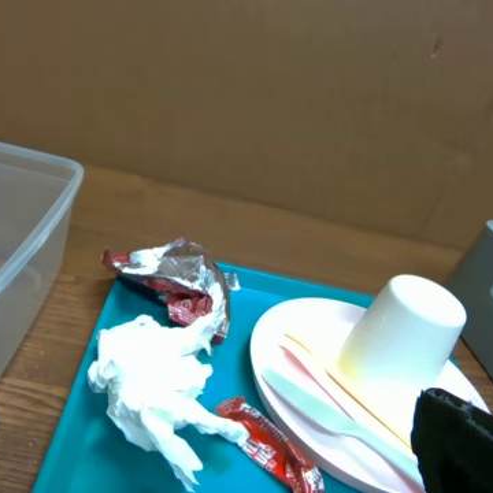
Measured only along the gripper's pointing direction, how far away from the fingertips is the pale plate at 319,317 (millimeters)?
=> That'd be 255 millimeters.
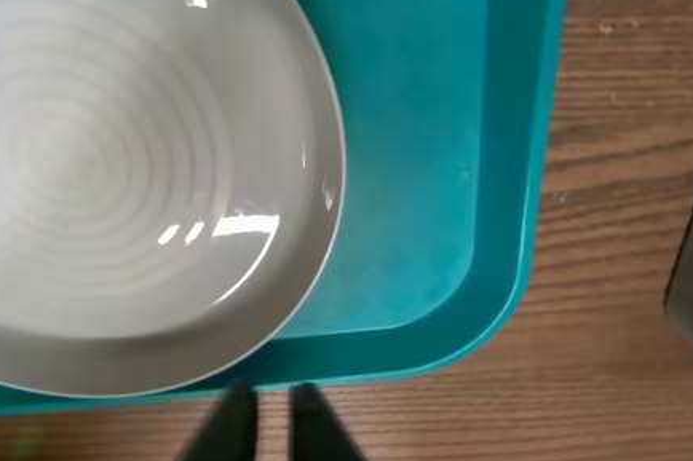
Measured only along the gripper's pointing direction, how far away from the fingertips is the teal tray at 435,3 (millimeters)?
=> That'd be 94 millimeters.
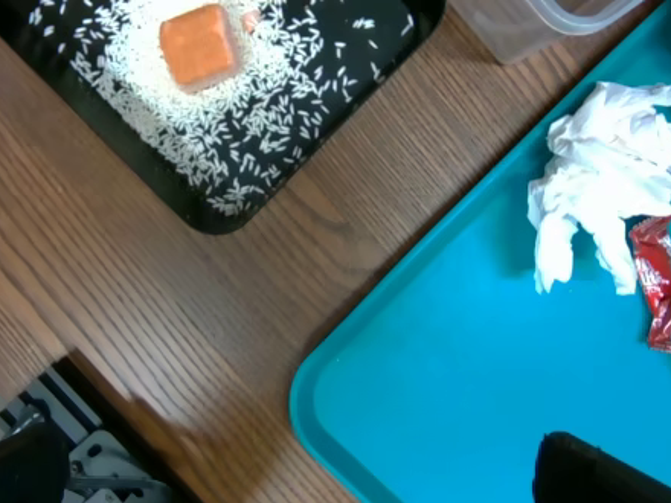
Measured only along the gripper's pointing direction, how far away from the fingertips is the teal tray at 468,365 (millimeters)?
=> That'd be 187 millimeters.
